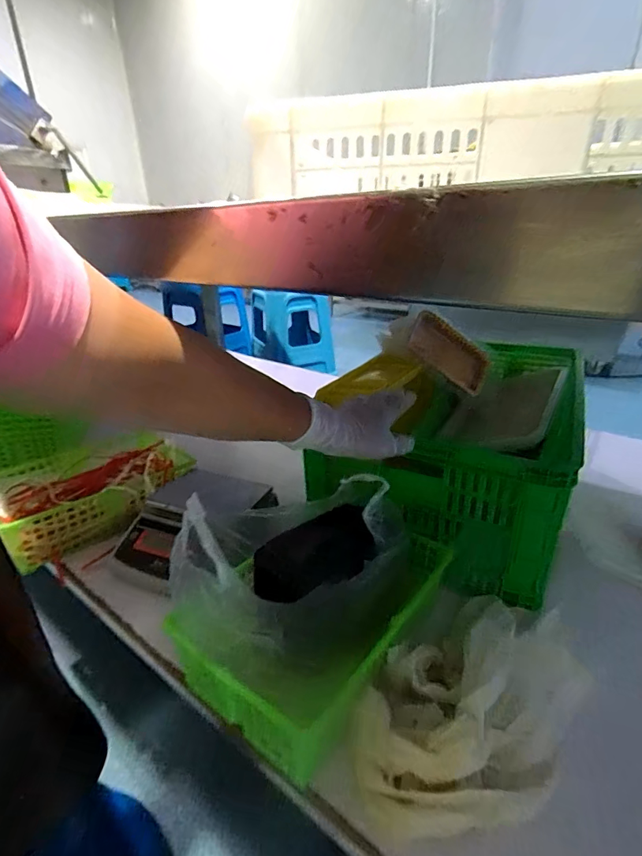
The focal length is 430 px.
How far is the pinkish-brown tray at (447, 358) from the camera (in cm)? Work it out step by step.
Endpoints: (411, 325), (484, 376)
Physical size ≈ 18.1 cm
Apparent size = √((484 - 411)² + (376 - 325)²) = 89 px
Distance from the camera = focal length · physical size / apparent size = 430 · 18.1 / 89 = 87.4 cm
